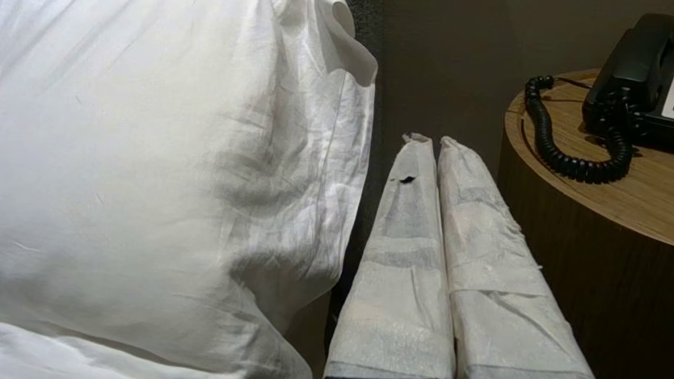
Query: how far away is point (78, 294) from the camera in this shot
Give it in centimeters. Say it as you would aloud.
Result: thirty-one centimetres
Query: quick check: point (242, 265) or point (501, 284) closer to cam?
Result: point (501, 284)
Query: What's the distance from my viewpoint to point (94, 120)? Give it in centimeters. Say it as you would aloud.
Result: thirty-seven centimetres
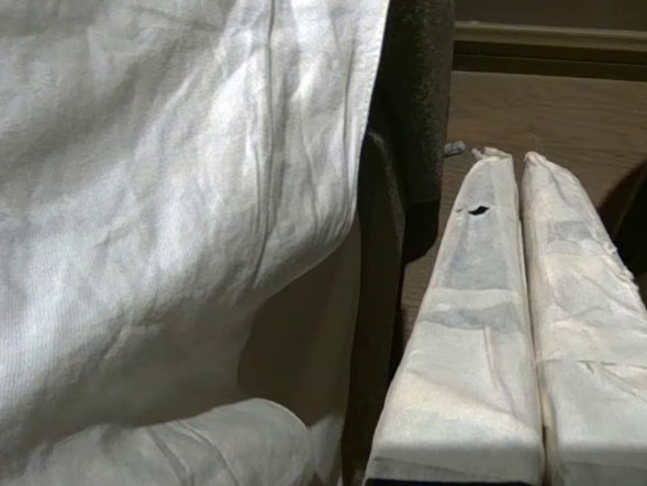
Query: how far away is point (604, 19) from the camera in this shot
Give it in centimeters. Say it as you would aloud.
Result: seventy-nine centimetres
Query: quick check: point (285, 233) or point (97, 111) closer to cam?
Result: point (97, 111)
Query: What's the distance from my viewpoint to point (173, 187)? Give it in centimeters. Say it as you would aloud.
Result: nineteen centimetres
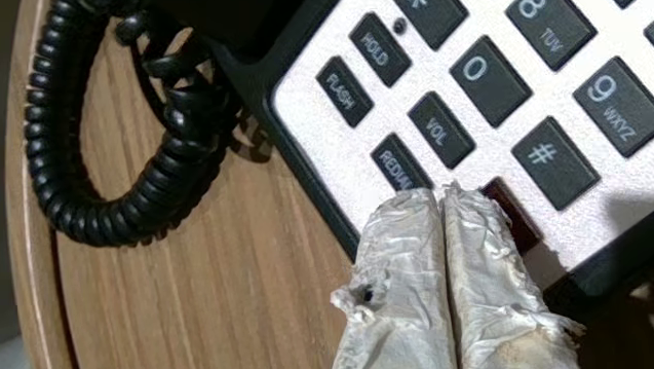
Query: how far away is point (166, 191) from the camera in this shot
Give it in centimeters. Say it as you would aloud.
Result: twenty-one centimetres
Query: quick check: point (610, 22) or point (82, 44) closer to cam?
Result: point (610, 22)
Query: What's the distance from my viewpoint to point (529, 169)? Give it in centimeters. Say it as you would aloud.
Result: twelve centimetres
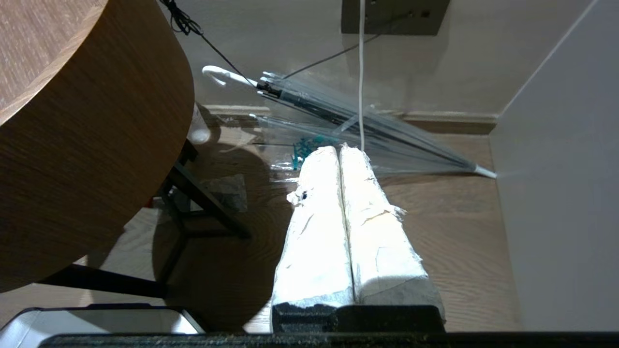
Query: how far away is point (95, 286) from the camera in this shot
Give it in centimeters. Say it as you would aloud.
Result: forty-eight centimetres
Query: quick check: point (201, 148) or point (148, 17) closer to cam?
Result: point (148, 17)
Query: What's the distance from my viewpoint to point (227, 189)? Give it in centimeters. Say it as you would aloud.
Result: eighty-two centimetres
